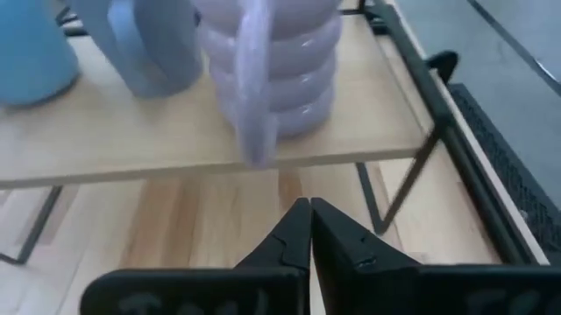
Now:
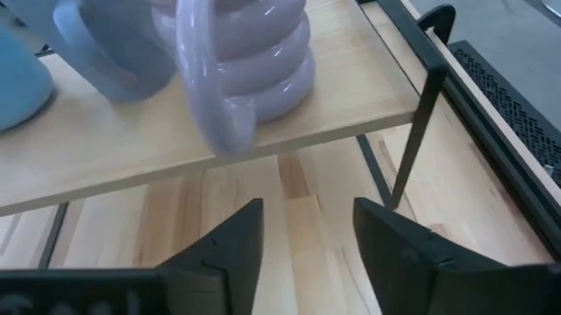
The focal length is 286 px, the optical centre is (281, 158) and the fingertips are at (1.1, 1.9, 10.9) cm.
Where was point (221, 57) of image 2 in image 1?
[269, 79]
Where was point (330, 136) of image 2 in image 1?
[340, 161]
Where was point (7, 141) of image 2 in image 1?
[28, 116]
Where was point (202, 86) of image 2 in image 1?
[252, 100]
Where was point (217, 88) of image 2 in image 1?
[264, 104]
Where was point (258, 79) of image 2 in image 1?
[285, 100]
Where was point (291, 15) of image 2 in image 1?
[324, 50]
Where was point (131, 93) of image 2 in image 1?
[157, 89]
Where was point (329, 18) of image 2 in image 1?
[349, 49]
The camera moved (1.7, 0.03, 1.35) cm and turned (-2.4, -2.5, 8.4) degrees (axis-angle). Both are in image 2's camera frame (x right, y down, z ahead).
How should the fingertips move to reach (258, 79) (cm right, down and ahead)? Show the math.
Same point in image 1: (285, 100)
Lens distortion: small
Corrected for the turn = (285, 100) rotated by (2.4, 2.5, -8.4) degrees = (288, 87)
Shift in x = 288 - 258 = 30 px
Pixels from centre = 288 - 281 = 7 px
Depth = (focal length · move right - pixels from centre · move ahead) / shift = (286 · 1.7 - 7 · 1.35) / 30 = (486.2 - 9.45) / 30 = 476.75 / 30 = 15.9 cm
Right of the camera = (x - centre x) · depth / focal length = (258 - 281) · 15.9 / 286 = -1.3 cm
Down from the camera = (y - centre y) · depth / focal length = (79 - 158) · 15.9 / 286 = -4.4 cm
From the fingertips = (right, down, depth) - fingertips = (-1.3, -4.4, 15.9) - (1.1, 1.9, 10.9) = (-2.4, -6.3, 5.0) cm
Between the fingers? no
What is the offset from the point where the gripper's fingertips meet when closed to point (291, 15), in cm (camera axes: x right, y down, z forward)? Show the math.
Same point in image 1: (324, 50)
Lens distortion: small
Corrected for the turn = (324, 50) rotated by (2.4, 2.5, -8.4) degrees = (320, 29)
Shift in x = 320 - 291 = 29 px
Pixels from centre = 320 - 281 = 39 px
Depth = (focal length · move right - pixels from centre · move ahead) / shift = (286 · 1.7 - 39 · 1.35) / 29 = (486.2 - 52.65) / 29 = 433.55 / 29 = 15.0 cm
Right of the camera ≈ 0.5 cm
Down from the camera ≈ -7.7 cm
From the fingertips = (right, down, depth) - fingertips = (0.5, -7.7, 15.0) - (1.1, 1.9, 10.9) = (-0.6, -9.6, 4.1) cm
Between the fingers? no
